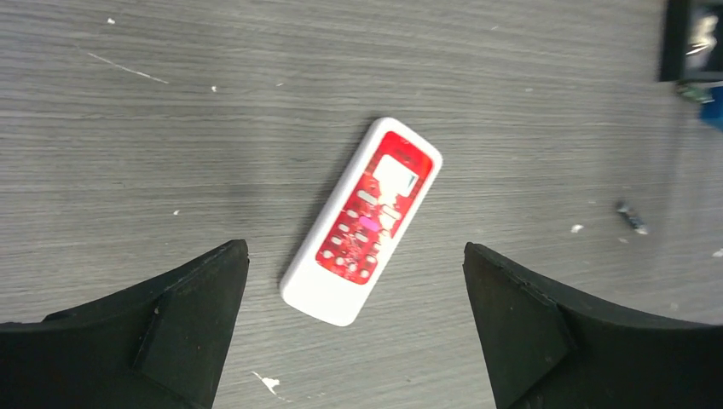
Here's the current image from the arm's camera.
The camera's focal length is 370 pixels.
Please determine how far apart the spot at pixel column 44, row 273 and the spot at pixel column 51, row 312 are.
A. 21 millimeters
B. 5 millimeters
C. 11 millimeters
=> A
how much further back is the spot at pixel column 51, row 312 compared to the spot at pixel column 136, row 308
A. 65 millimeters
B. 38 millimeters
C. 114 millimeters
D. 22 millimeters
=> C
distance from camera to the spot at pixel column 44, row 273?
A. 46 millimeters
B. 190 millimeters
C. 23 millimeters
D. 93 millimeters
=> B
is the camera less than 81 millimeters away from the spot at pixel column 45, row 93
A. No
B. Yes
=> A
